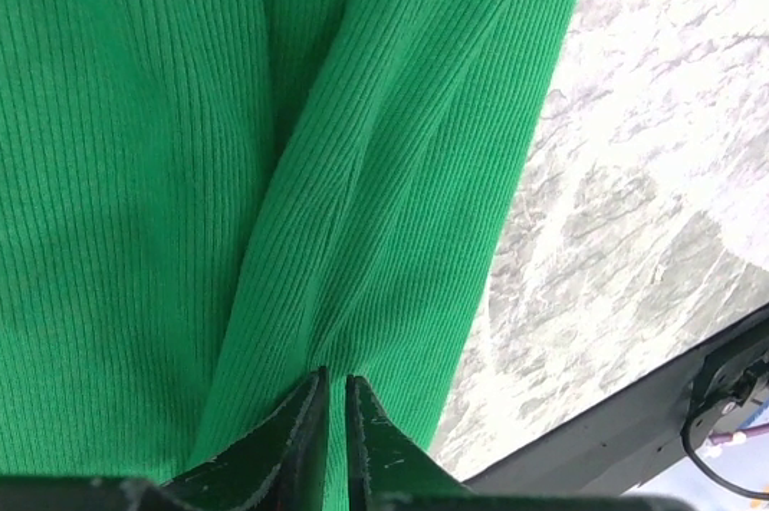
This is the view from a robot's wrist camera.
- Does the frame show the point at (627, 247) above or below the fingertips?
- In the frame, the point at (627, 247) is above the fingertips.
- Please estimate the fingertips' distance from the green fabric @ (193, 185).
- Close to 6 cm.
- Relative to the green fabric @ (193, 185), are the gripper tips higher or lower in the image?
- The gripper tips are lower in the image.
